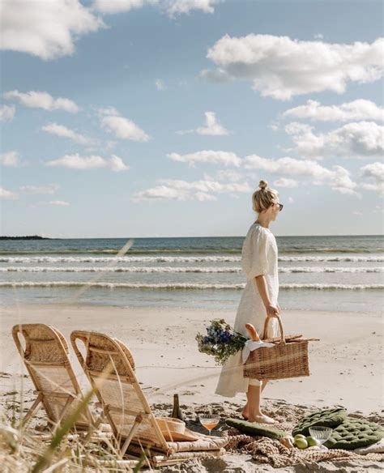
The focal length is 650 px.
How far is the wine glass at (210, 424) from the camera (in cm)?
516.4
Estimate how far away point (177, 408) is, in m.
5.38
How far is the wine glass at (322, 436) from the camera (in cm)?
532.0
